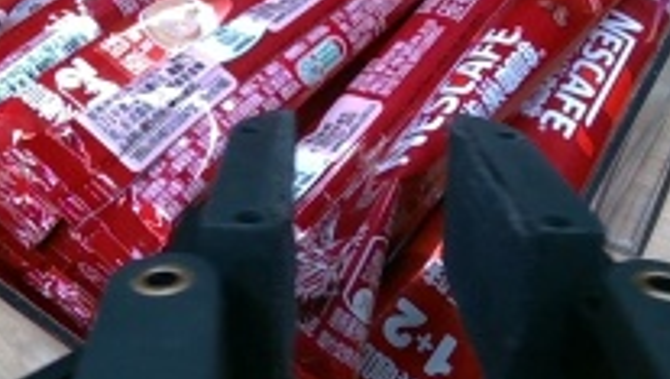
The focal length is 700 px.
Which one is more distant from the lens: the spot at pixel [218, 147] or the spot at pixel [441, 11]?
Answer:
spot at pixel [441, 11]
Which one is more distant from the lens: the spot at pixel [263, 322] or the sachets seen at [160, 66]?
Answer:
sachets seen at [160, 66]
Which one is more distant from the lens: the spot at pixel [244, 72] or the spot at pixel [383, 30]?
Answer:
spot at pixel [383, 30]
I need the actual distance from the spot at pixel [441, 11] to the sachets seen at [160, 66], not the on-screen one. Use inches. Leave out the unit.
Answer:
2.4
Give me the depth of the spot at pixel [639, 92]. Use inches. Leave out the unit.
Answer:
5.7
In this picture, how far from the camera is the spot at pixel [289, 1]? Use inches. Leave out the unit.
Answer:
5.4
